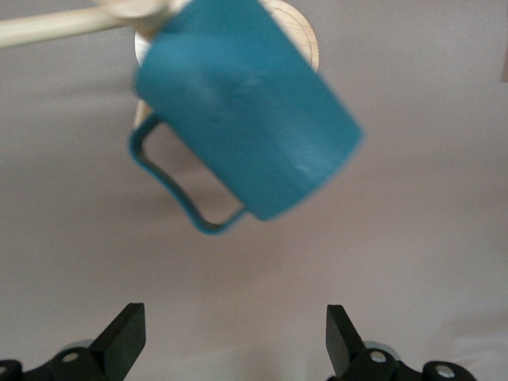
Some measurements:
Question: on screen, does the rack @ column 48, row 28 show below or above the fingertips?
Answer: above

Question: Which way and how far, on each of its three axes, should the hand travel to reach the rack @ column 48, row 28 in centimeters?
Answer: left: 7.2 centimetres; up: 13.1 centimetres; back: 3.3 centimetres

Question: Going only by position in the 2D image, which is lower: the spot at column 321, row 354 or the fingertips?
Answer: the spot at column 321, row 354

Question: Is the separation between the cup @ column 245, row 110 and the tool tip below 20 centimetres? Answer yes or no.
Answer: yes

